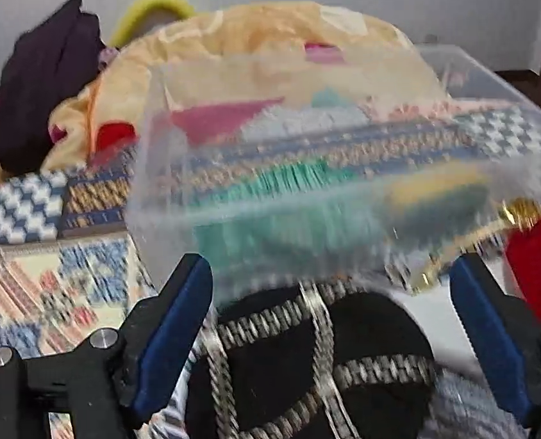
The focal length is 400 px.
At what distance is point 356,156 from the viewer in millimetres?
306

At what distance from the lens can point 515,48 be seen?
1.851 m

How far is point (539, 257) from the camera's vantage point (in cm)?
17.4

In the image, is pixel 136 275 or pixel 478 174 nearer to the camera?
pixel 478 174

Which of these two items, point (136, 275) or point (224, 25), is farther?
point (224, 25)

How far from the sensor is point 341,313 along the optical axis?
158 millimetres

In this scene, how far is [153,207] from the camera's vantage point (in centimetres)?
18.3

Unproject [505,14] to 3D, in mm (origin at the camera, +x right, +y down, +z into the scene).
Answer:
(1285, -1115, 1676)

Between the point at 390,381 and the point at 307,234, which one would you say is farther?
the point at 307,234

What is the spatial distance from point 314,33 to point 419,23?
1196 mm

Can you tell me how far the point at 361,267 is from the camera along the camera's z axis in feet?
0.738

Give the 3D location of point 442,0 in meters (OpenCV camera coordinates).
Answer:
(0.822, -1.058, 1.571)

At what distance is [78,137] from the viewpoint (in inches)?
22.89

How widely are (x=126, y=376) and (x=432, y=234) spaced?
190mm

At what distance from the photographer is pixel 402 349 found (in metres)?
0.133

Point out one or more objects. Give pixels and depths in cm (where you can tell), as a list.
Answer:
- clear box (332, 180)
- black hat (307, 436): 12.2 cm
- bed (31, 282): 22.8 cm

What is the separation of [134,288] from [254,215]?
0.350 feet

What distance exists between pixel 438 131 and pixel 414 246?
0.158m
